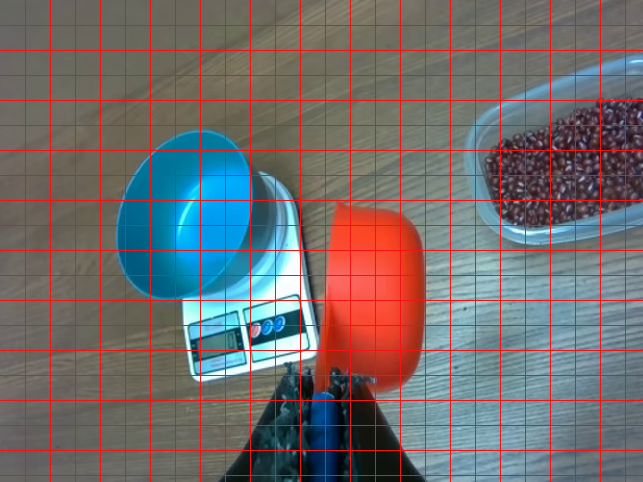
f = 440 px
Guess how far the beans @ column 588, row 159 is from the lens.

0.319 metres

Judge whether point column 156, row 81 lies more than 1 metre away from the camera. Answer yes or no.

no

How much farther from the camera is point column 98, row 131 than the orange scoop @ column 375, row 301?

0.574 metres

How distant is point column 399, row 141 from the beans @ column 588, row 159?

0.183 metres

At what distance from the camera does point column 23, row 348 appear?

0.634 metres

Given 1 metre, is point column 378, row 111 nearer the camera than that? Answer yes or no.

yes

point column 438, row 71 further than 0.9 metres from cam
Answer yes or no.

no

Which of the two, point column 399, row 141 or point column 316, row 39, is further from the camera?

point column 316, row 39

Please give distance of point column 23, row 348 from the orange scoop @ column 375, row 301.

0.696 metres

